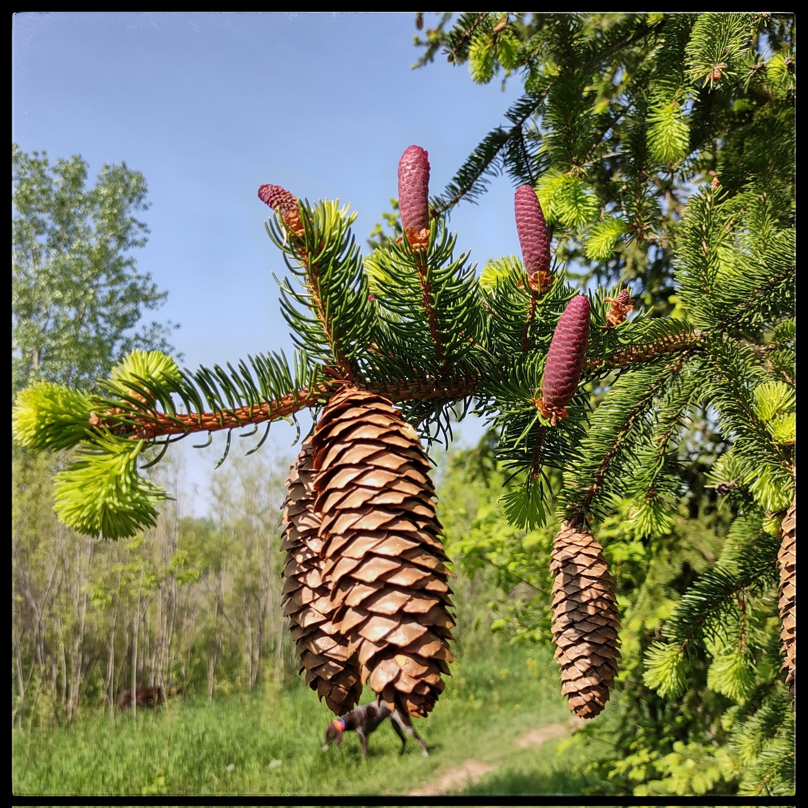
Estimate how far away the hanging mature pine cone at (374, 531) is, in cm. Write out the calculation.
Endpoints: (355, 386), (403, 711)
Actual span ≈ 13.7 cm
Apparent span = √((403 − 355)² + (711 − 386)²) = 329 px
Focal length ≈ 630 px
Depth = focal length × actual span ÷ apparent span = 630 × 13.7 ÷ 329 = 26.2 cm
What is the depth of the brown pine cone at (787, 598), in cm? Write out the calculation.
Endpoints: (793, 497), (792, 697)
Actual span ≈ 12.8 cm
Apparent span = √((793 − 792)² + (697 − 497)²) = 200 px
Depth = focal length × actual span ÷ apparent span = 630 × 12.8 ÷ 200 = 40.3 cm
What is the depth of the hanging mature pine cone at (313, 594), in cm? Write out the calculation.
Endpoints: (294, 460), (346, 712)
Actual span ≈ 12.4 cm
Apparent span = √((346 − 294)² + (712 − 460)²) = 257 px
Depth = focal length × actual span ÷ apparent span = 630 × 12.4 ÷ 257 = 30.4 cm
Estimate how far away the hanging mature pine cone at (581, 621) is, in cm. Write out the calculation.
Endpoints: (580, 530), (587, 718)
Actual span ≈ 12.3 cm
Apparent span = √((587 − 580)² + (718 − 530)²) = 188 px
Depth = focal length × actual span ÷ apparent span = 630 × 12.3 ÷ 188 = 41.2 cm
